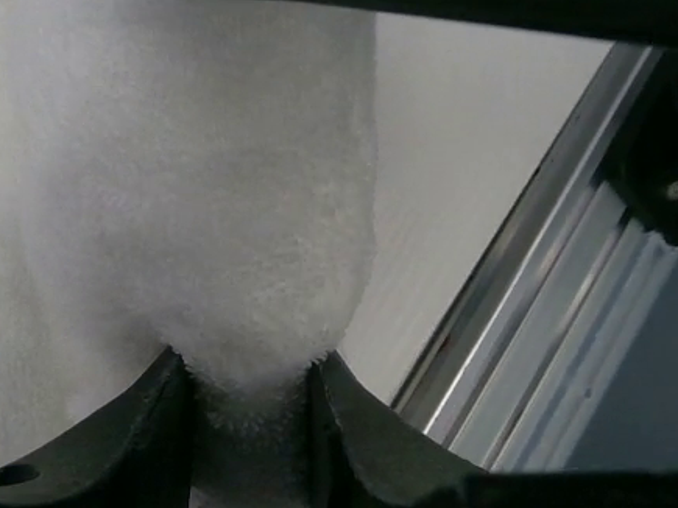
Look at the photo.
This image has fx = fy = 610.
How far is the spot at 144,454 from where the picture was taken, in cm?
Somewhere near 7.9 centimetres.
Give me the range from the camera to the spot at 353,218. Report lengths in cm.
12.5 centimetres, roughly.
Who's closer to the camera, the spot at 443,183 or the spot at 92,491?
The spot at 92,491 is closest.
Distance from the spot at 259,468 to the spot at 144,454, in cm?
Looks like 4.9 centimetres.
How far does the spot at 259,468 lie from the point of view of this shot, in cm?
The depth is 12.3 centimetres.
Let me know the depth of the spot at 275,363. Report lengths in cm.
Around 11.8 centimetres.
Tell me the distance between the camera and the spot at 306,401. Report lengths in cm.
About 12.0 centimetres.
